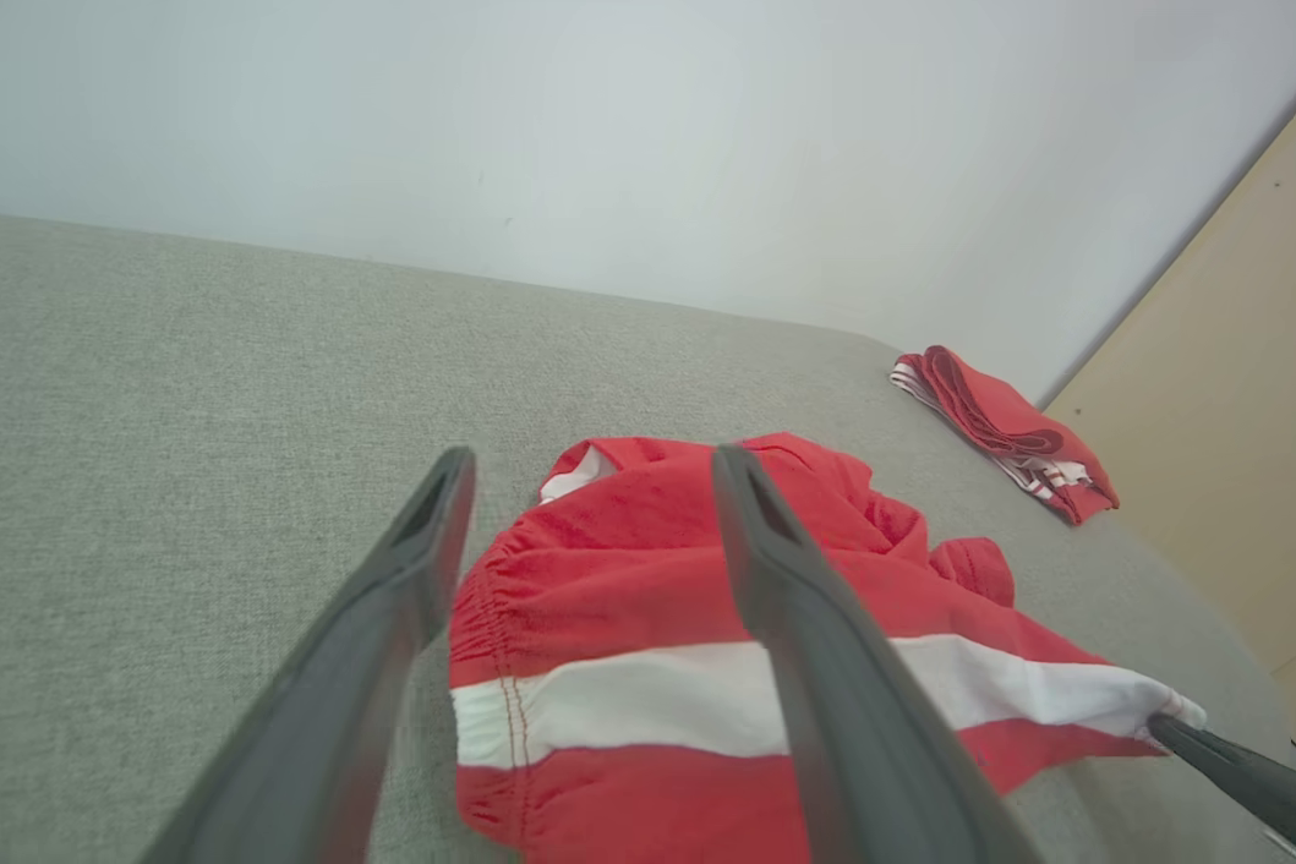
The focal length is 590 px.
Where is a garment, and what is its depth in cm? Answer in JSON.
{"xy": [1034, 449], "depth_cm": 45.6}
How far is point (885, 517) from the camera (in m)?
0.260
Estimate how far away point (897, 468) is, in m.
0.401
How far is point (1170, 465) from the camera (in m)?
1.066
